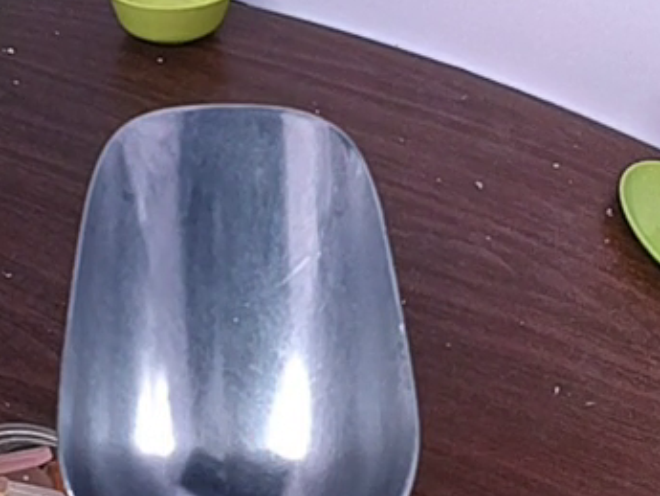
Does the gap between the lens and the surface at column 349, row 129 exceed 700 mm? No.
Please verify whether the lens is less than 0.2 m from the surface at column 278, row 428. Yes.
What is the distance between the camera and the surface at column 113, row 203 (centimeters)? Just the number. 12.0
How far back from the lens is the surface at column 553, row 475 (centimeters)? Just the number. 32.6
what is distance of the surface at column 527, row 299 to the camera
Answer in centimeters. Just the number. 40.8
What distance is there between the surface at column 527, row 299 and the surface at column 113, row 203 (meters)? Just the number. 0.337
